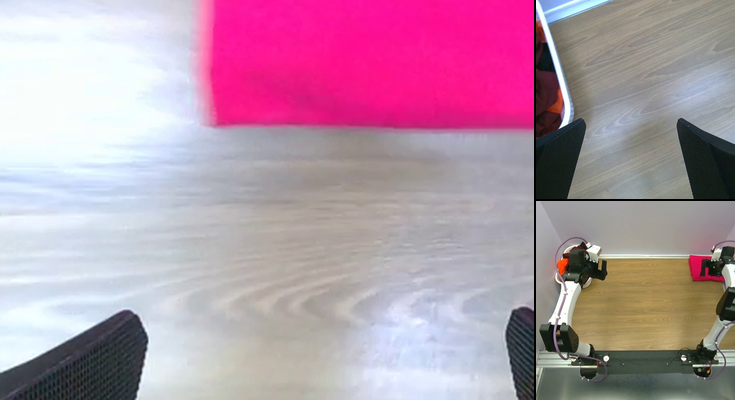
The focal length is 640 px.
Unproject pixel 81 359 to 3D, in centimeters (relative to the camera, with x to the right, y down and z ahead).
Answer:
(-3.4, 2.9, 12.1)

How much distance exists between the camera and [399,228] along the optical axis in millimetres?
262

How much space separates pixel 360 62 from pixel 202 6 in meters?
0.066

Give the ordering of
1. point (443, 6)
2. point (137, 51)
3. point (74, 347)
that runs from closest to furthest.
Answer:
point (74, 347)
point (443, 6)
point (137, 51)

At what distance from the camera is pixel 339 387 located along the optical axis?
275 millimetres

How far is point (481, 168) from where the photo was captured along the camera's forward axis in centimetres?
25.3

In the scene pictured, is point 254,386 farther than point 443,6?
Yes

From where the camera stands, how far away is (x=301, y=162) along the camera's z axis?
0.867 ft

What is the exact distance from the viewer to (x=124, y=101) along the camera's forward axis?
0.271 m

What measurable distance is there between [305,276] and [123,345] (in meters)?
0.138

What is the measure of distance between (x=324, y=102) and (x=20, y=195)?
13.5cm

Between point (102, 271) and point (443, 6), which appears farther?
point (102, 271)

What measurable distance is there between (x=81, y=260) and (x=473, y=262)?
16.7 centimetres

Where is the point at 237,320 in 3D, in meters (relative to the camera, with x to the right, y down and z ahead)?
(-0.012, 0.052, 0.277)

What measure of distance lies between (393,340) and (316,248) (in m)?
0.052

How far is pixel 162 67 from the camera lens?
0.267m

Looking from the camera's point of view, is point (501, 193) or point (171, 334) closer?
point (501, 193)

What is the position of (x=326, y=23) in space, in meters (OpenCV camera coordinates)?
(0.024, -0.069, 0.252)

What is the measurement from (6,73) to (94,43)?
0.039 meters

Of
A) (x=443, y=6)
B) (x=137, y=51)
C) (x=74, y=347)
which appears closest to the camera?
(x=74, y=347)

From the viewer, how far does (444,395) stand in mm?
268

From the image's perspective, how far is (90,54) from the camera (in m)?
0.271

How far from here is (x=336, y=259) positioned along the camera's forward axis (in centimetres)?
26.8
